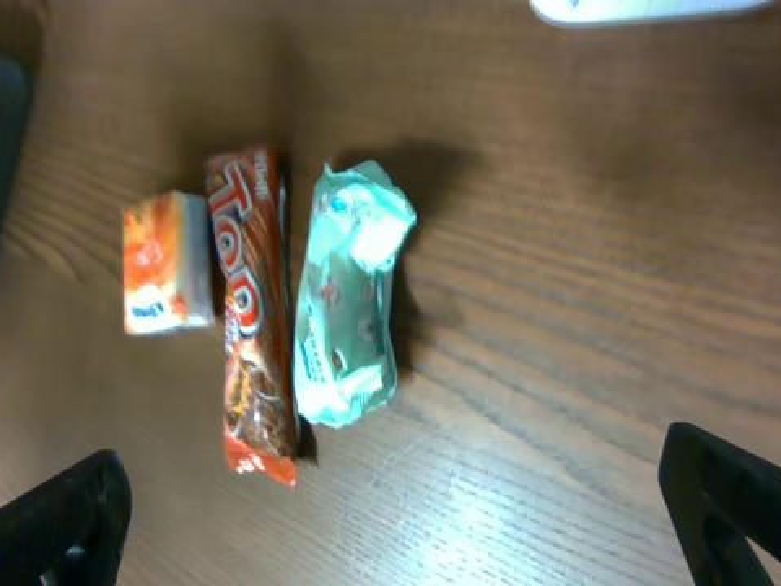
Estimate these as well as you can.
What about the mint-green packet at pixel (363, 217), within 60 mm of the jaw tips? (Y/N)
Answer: N.
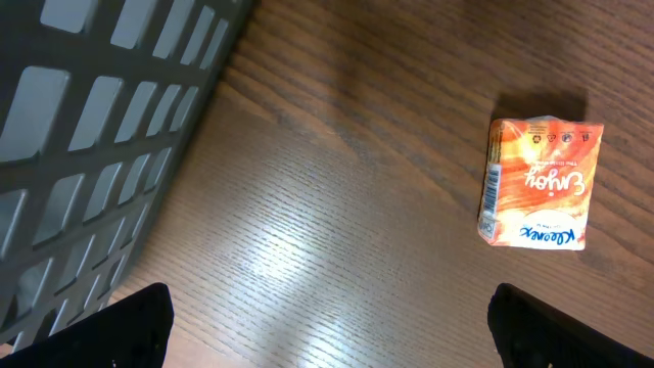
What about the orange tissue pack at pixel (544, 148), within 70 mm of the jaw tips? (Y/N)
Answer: N.
